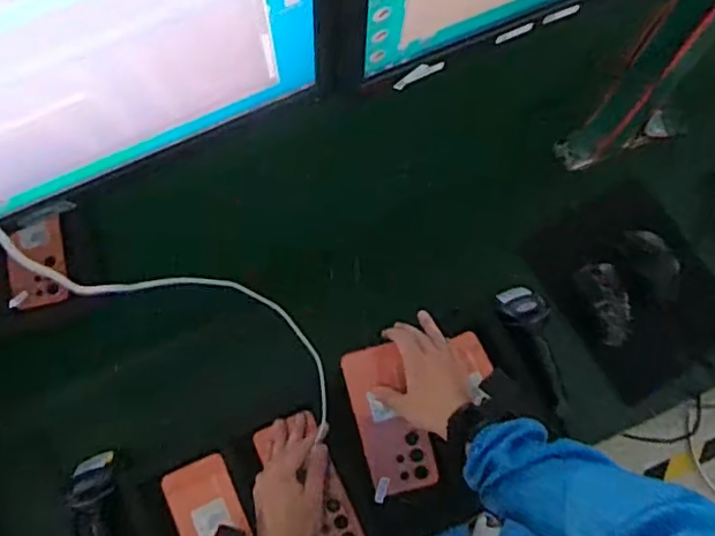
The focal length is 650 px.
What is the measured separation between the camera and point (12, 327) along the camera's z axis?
0.837m

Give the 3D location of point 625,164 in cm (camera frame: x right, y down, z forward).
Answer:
(37.6, -14.6, 91.4)

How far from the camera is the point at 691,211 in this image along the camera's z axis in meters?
0.891

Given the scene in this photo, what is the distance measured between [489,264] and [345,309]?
7.61 inches

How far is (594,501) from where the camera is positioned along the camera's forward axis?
506 mm

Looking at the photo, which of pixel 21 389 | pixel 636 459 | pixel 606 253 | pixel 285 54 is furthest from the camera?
pixel 636 459

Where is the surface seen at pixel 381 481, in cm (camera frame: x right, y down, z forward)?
(2.7, 24.3, 74.4)

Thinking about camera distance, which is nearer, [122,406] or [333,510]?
[333,510]

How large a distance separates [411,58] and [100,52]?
22.8cm

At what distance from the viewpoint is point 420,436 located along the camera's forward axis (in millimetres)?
750

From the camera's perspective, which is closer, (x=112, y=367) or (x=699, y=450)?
(x=112, y=367)

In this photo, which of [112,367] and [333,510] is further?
[112,367]

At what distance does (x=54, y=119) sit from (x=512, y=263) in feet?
2.010

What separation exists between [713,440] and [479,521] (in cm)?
97.4

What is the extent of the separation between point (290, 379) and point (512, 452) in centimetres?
33.4

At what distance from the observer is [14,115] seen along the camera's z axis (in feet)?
1.133

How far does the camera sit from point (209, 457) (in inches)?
30.39

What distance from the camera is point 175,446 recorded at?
0.810 metres

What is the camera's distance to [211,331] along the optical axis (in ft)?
2.783

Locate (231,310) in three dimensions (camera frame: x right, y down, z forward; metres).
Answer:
(-0.165, 0.056, 0.854)

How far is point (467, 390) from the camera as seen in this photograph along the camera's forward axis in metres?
0.715

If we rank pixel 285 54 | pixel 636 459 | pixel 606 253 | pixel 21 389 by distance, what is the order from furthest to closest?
pixel 636 459 > pixel 606 253 > pixel 21 389 > pixel 285 54

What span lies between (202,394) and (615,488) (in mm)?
514
